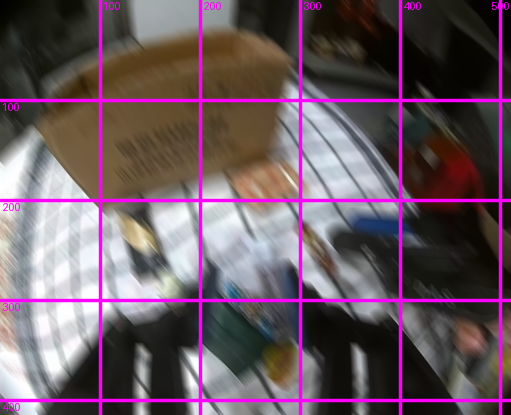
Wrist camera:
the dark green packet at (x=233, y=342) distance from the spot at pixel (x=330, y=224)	17.6cm.
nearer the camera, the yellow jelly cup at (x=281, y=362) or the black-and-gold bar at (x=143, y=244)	The yellow jelly cup.
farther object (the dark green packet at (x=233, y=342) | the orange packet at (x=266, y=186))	The orange packet.
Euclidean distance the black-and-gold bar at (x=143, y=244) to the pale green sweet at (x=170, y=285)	5.4cm.
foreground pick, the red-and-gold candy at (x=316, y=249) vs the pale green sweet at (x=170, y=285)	The pale green sweet.
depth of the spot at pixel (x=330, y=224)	24.2cm.
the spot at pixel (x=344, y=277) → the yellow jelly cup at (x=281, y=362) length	11.9cm.
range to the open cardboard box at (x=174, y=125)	15.7cm.
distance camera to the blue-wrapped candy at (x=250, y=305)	17.2cm.
